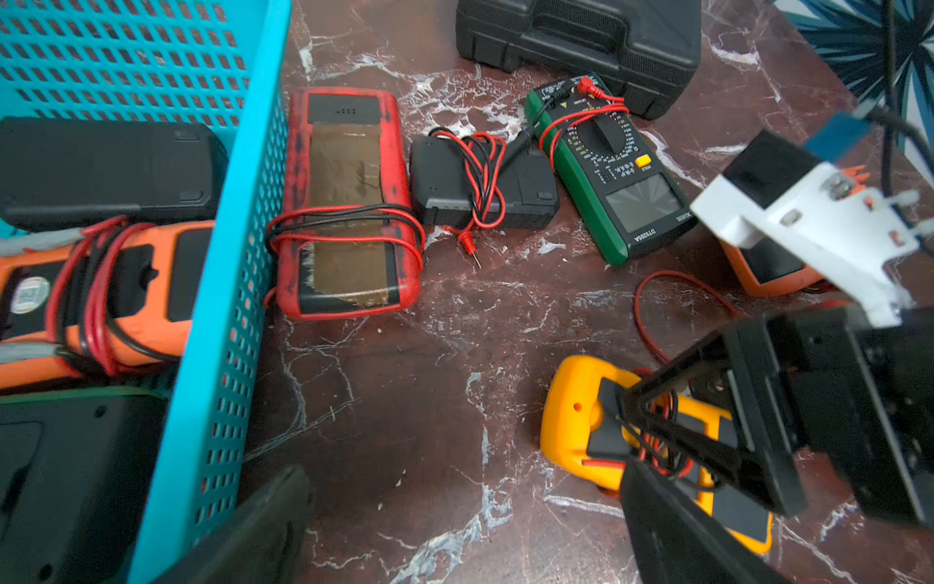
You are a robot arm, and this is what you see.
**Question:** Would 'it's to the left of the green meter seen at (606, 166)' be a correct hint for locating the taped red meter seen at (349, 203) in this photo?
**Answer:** yes

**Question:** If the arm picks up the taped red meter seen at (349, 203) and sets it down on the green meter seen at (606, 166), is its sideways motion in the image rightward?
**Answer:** yes

